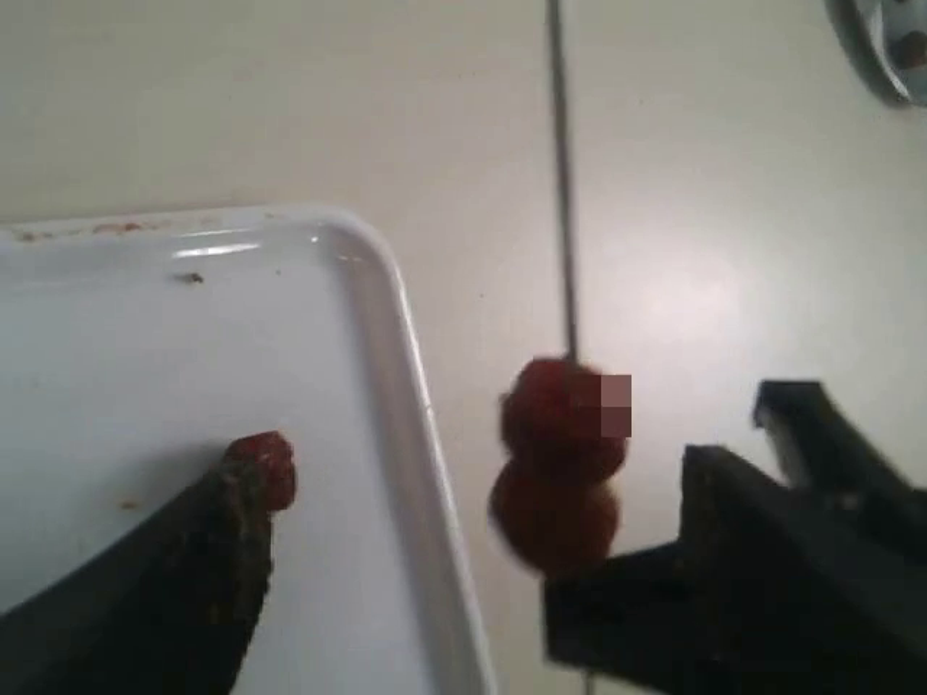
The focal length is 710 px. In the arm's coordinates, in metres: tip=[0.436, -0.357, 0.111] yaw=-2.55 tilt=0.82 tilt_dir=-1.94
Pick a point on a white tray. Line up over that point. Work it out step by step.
White tray: at (139, 365)
Spot straight below the gripper: (191, 445)
Offset right in the picture ≈ -0.014 m
Offset up in the picture ≈ 0.024 m
Picture right, in the arm's axes = (cos(yaw), sin(yaw)) = (cos(-2.55), sin(-2.55)) = (-0.830, -0.558)
Picture up, in the arm's axes = (-sin(yaw), cos(yaw)) = (0.558, -0.830)
Move = offset right × picture right + offset up × picture up = -0.014 × (-0.830, -0.558) + 0.024 × (0.558, -0.830) = (0.025, -0.012) m
Target = tip + move = (0.436, -0.357) + (0.025, -0.012) = (0.461, -0.369) m
Distance to move = √(0.025² + (-0.012)²) = 0.028 m
Lined up before the move (within 0.02 m)? 0.028 ≥ 0.02, so no
